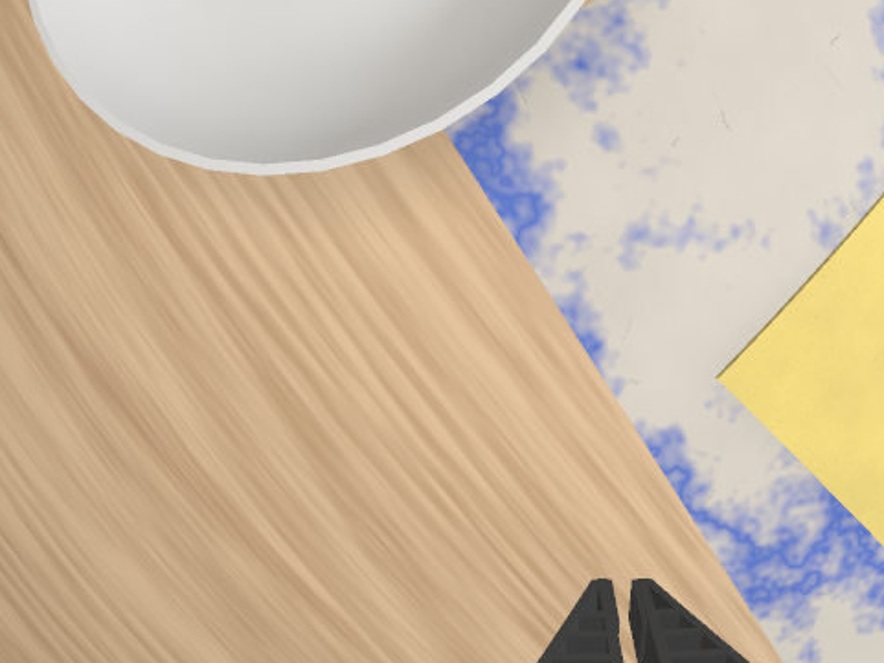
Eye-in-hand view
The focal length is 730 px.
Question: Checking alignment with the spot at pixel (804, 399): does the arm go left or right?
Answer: Right

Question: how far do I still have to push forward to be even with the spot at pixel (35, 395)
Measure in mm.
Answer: ~74 mm

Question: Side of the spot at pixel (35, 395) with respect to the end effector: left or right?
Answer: Left

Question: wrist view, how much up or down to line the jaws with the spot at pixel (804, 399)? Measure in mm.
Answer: Up 27 mm

